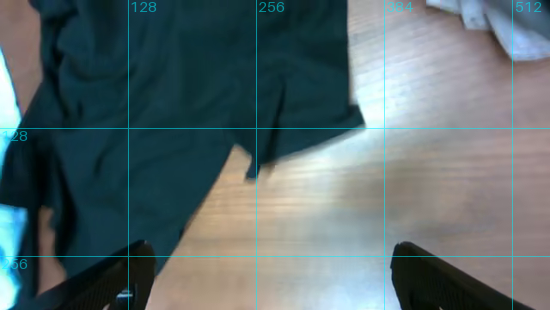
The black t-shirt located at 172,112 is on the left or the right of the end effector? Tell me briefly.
Left, no doubt.
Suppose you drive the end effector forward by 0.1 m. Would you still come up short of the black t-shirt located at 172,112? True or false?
true
